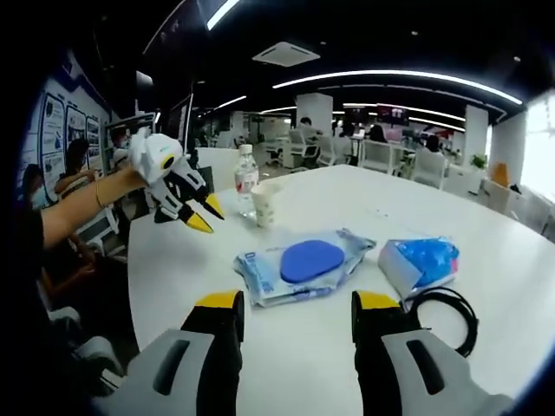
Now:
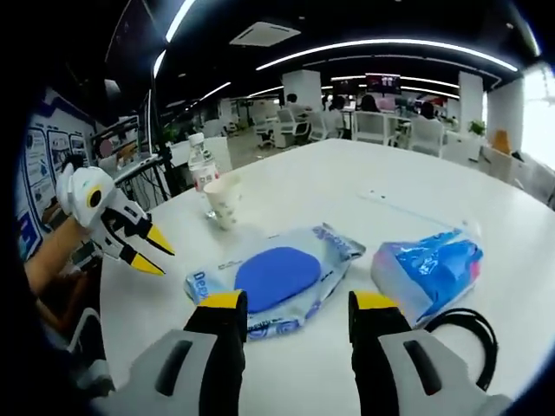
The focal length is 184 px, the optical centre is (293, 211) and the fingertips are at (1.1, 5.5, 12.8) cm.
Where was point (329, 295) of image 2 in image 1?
[351, 272]
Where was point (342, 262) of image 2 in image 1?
[360, 251]
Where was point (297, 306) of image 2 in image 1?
[328, 279]
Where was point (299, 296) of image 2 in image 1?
[330, 272]
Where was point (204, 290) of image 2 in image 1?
[254, 266]
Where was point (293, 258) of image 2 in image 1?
[323, 247]
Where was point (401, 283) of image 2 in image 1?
[400, 264]
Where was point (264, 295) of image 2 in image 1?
[304, 270]
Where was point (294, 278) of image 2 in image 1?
[325, 260]
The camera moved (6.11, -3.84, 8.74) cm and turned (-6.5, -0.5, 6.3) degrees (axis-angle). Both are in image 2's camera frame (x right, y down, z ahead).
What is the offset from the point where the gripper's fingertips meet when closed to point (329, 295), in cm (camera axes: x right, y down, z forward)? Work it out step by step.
Same point in image 1: (351, 272)
Lens distortion: small
Without the rotation = (351, 272) rotated by (6.5, 0.5, -6.3) degrees = (356, 243)
Parallax in y = 243 - 295 = -52 px
Pixels from centre = 243 - 211 = 32 px
Depth = (focal length * move down - pixels from centre * move ahead) / parallax = (184 * (-3.84) - 32 * 8.74) / (-52) = (-706.56 - 279.68) / (-52) = -986.24 / (-52) = 19.0 cm
Right of the camera ≈ 4.1 cm
Down from the camera ≈ 9.5 cm
From the fingertips = (right, down, depth) - fingertips = (4.1, 9.5, 19.0) - (1.1, 5.5, 12.8) = (3.0, 4.0, 6.2) cm
Between the fingers? no
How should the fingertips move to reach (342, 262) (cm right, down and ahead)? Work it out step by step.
Same point in image 1: (360, 251)
Lens distortion: small
Without the rotation = (360, 251) rotated by (6.5, 0.5, -6.3) degrees = (364, 222)
Parallax in y = 222 - 262 = -40 px
Pixels from centre = 222 - 211 = 11 px
Depth = (focal length * move down - pixels from centre * move ahead) / parallax = (184 * (-3.84) - 11 * 8.74) / (-40) = (-706.56 - 96.14) / (-40) = -802.7 / (-40) = 20.1 cm
Right of the camera ≈ 5.7 cm
Down from the camera ≈ 6.0 cm
From the fingertips = (right, down, depth) - fingertips = (5.7, 6.0, 20.1) - (1.1, 5.5, 12.8) = (4.6, 0.5, 7.3) cm
Between the fingers? no
